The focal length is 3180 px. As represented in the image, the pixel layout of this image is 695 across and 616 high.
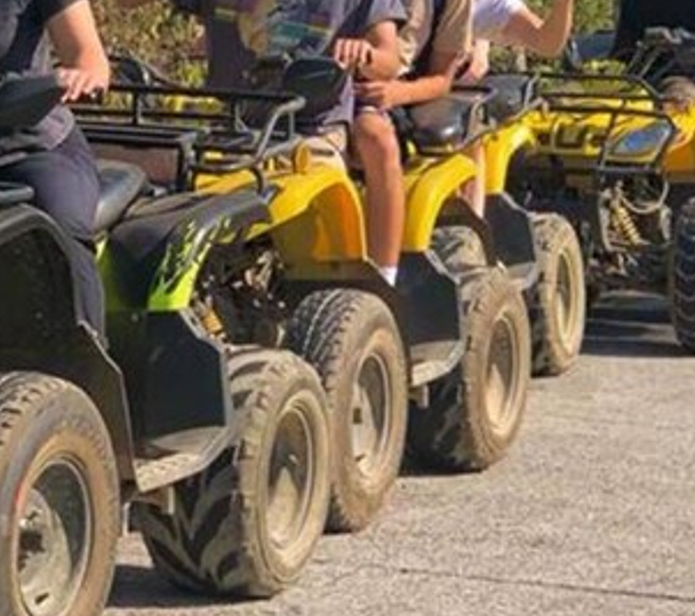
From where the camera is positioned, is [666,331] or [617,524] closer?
[617,524]

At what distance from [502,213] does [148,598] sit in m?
3.47

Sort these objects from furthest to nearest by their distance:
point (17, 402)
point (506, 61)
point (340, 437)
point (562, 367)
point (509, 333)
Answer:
point (506, 61)
point (562, 367)
point (509, 333)
point (340, 437)
point (17, 402)

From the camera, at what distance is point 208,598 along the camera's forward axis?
7.53 m

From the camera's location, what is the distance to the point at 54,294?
6885 millimetres

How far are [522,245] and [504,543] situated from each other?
8.24 feet

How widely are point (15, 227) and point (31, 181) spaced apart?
1.43 ft

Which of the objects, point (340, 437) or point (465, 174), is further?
point (465, 174)

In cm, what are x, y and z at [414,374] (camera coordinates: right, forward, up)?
(19, 886, -19)

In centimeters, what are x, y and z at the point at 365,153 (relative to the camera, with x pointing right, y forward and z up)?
(5, 918, 45)

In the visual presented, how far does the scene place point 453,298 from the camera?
9.20 m

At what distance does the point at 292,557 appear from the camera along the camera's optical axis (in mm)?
7611

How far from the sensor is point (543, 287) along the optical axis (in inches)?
436

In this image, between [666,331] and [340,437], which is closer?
[340,437]

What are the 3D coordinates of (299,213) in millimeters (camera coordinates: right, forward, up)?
(-128, 8371, 249)

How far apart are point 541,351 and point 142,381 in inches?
161

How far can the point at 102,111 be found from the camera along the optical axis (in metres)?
8.43

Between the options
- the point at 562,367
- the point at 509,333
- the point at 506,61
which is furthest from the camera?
the point at 506,61

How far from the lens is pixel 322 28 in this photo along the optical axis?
884cm

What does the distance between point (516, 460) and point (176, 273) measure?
252 centimetres

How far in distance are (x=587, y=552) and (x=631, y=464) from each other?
138cm

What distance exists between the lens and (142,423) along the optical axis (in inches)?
288

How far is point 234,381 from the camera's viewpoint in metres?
7.43
